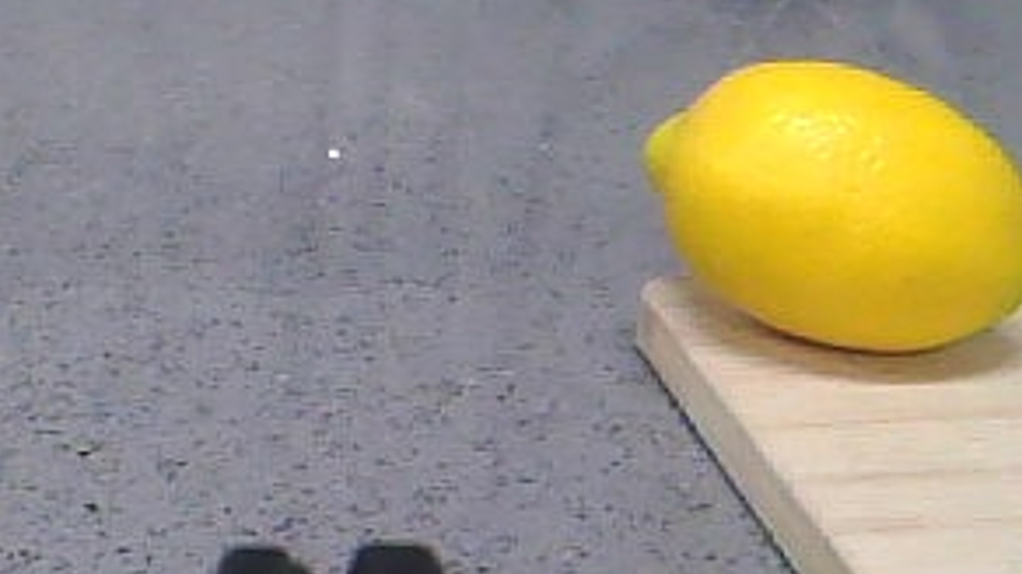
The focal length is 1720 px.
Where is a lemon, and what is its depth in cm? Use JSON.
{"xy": [838, 197], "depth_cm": 37.7}
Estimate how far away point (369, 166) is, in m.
0.569
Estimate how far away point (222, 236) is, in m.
0.512
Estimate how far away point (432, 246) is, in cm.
50.7
